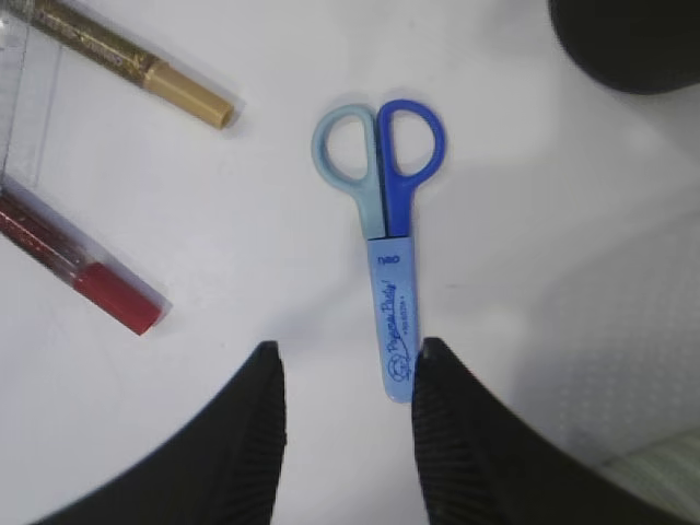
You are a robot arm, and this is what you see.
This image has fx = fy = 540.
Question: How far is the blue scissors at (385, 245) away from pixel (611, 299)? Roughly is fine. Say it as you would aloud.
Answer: Ten centimetres

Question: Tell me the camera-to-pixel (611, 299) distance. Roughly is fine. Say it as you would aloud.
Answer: Twenty-two centimetres

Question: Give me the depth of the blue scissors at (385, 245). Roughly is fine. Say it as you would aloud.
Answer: Twenty-one centimetres

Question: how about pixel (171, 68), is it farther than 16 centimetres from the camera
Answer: Yes

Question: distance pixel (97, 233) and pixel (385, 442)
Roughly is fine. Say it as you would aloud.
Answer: Fifteen centimetres

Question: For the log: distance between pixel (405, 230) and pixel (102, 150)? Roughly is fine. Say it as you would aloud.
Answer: Thirteen centimetres

